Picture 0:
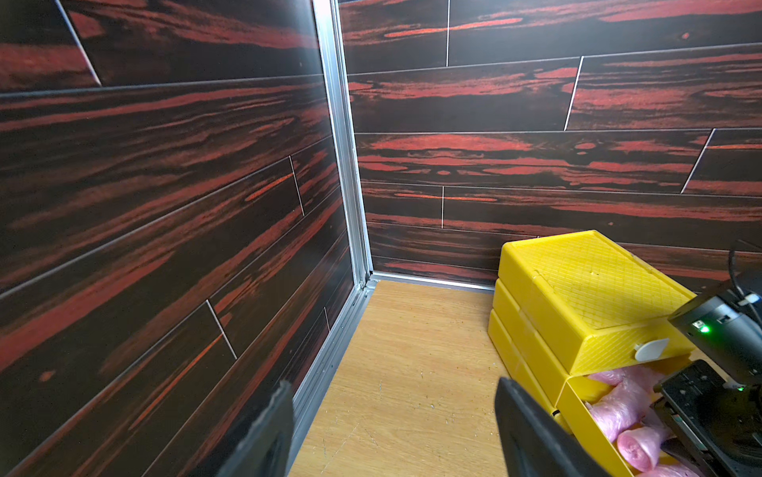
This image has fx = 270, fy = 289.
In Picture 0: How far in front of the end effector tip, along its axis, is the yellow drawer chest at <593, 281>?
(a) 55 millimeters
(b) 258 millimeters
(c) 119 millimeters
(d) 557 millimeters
(b) 258 millimeters
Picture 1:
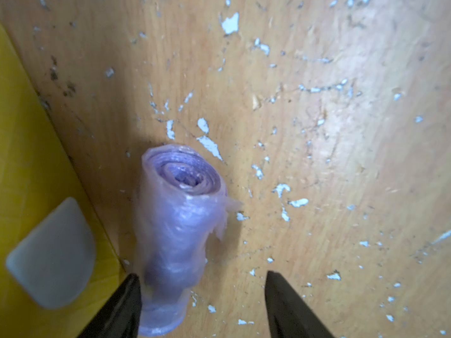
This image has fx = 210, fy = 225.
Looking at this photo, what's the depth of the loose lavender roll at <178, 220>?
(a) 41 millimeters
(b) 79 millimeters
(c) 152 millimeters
(b) 79 millimeters
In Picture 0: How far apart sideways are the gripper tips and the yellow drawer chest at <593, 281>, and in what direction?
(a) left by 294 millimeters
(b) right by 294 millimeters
(b) right by 294 millimeters
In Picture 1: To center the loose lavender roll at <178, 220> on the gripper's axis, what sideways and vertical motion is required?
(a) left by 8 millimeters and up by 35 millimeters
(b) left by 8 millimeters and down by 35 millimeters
(a) left by 8 millimeters and up by 35 millimeters
